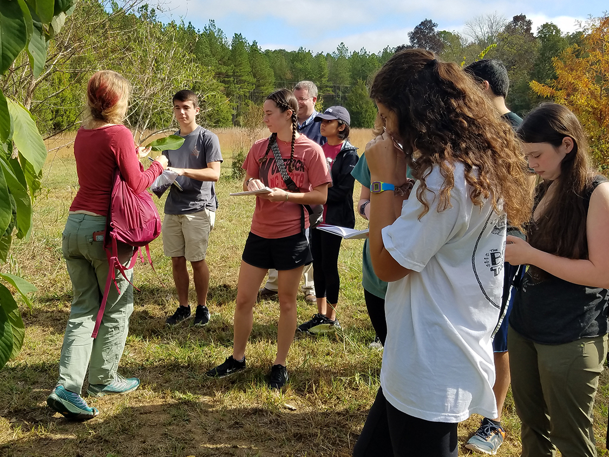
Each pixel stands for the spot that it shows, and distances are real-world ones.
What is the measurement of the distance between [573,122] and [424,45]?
49287mm

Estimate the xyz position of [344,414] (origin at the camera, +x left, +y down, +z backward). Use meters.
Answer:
(-0.25, 1.20, -3.50)

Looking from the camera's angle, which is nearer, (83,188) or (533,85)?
(83,188)

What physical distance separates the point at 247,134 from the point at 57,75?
410 inches

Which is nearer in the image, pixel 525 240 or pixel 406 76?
pixel 406 76

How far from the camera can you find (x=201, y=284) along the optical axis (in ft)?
16.0

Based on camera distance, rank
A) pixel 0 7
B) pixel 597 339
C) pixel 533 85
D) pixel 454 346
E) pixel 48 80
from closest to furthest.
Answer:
1. pixel 0 7
2. pixel 454 346
3. pixel 597 339
4. pixel 48 80
5. pixel 533 85

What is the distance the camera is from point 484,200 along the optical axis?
1.64 m

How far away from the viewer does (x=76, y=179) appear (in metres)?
13.2

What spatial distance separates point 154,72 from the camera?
8384 mm

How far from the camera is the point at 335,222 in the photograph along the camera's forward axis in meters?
4.94

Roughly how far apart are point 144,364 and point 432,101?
3.23 m

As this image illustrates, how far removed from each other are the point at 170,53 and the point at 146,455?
698 cm

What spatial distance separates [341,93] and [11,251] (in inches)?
3015

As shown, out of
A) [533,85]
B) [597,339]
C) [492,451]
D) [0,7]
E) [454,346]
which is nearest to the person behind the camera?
[0,7]

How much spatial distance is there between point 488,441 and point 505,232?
1.87 metres

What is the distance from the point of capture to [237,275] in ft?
20.7

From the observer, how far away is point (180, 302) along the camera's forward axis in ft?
16.1

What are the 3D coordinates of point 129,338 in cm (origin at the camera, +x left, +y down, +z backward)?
(148, 93, -445)

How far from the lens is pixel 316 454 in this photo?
3.09 meters

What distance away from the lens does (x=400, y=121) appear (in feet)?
5.62

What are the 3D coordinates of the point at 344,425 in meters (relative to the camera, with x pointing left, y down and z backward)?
(-0.24, 1.23, -3.37)
